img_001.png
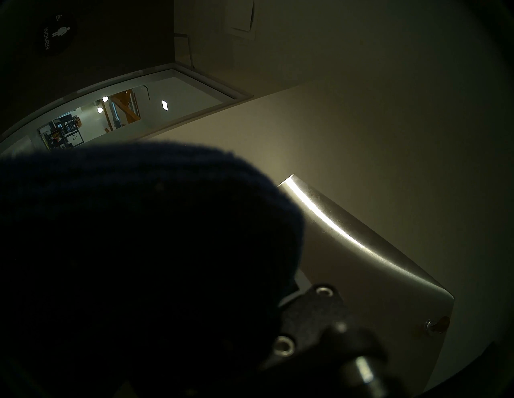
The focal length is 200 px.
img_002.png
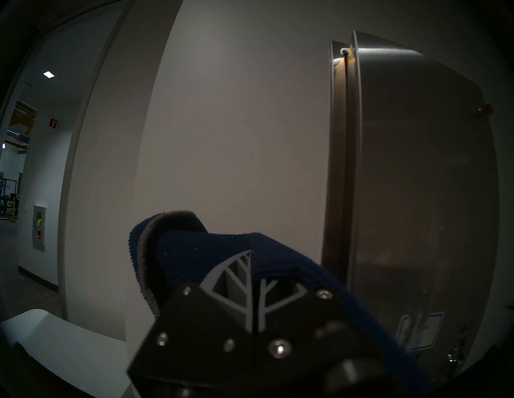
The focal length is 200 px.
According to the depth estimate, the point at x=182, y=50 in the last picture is 11.5in from the camera.
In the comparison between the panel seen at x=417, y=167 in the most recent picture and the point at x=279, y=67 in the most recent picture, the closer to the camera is the panel seen at x=417, y=167 in the most recent picture.
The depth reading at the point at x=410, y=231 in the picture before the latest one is 12.0in.
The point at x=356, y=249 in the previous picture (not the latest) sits 9.3in from the camera.
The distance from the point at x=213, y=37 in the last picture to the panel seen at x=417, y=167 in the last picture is 14.6in.
